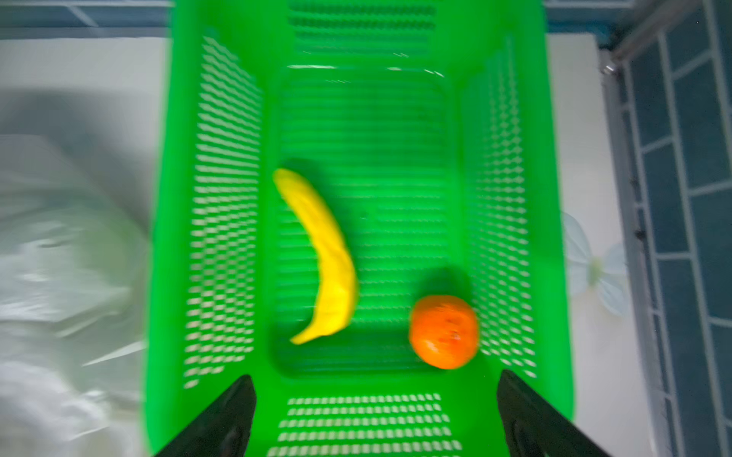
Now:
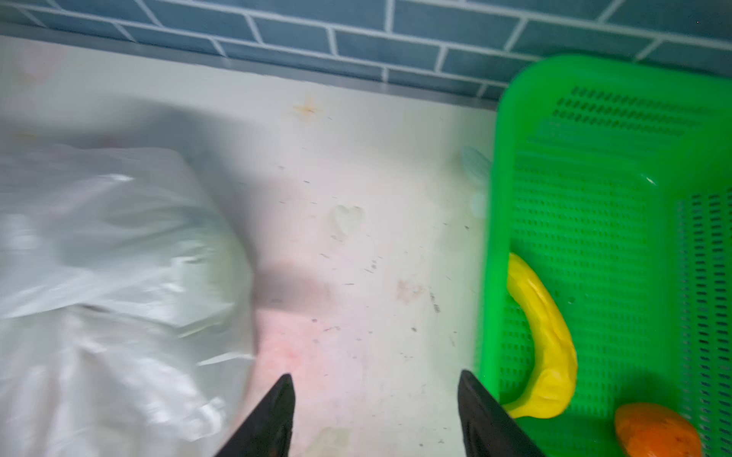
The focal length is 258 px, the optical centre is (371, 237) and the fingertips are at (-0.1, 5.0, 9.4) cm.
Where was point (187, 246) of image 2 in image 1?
[41, 229]
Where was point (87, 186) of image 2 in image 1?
out of view
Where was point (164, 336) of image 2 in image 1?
[36, 336]
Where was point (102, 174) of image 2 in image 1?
out of view
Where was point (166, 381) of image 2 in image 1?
[35, 382]
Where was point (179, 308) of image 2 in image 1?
[47, 300]
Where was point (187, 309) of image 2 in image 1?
[59, 300]
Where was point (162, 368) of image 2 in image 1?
[28, 369]
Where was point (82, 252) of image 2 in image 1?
out of view
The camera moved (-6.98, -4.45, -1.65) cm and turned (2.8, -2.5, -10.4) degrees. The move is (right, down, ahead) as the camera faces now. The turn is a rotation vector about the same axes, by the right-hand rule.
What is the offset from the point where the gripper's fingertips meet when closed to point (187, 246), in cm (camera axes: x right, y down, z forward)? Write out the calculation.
Same point in image 1: (41, 229)
Lens distortion: small
Without the rotation = (41, 229) rotated by (-2.8, 2.5, 10.4) degrees = (76, 187)
Parallax in x = 76 - 187 = -111 px
Pixels from centre = 76 - 371 = -295 px
Depth = (focal length · move right - pixels from centre · move ahead) / parallax = (258 · (-6.98) - (-295) · (-1.65)) / (-111) = (-1800.84 - 486.75) / (-111) = -2287.59 / (-111) = 20.6 cm
Right of the camera = (x - centre x) · depth / focal length = (187 - 371) · 20.6 / 258 = -14.7 cm
Down from the camera = (y - centre y) · depth / focal length = (246 - 237) · 20.6 / 258 = 0.7 cm
From the fingertips = (right, down, depth) - fingertips = (-14.7, 0.7, 20.6) - (-0.1, 5.0, 9.4) = (-14.6, -4.3, 11.2) cm
Is that point where the fingertips would close? no
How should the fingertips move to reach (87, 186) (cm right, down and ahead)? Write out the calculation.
Same point in image 1: out of view, so can't triangulate
Depth ≈ 18.4 cm
Right of the camera ≈ -20.4 cm
Down from the camera ≈ -3.4 cm
From the fingertips = (right, down, depth) - fingertips = (-20.4, -3.4, 18.4) - (-0.1, 5.0, 9.4) = (-20.3, -8.4, 9.0) cm
Is that point where the fingertips would close? no
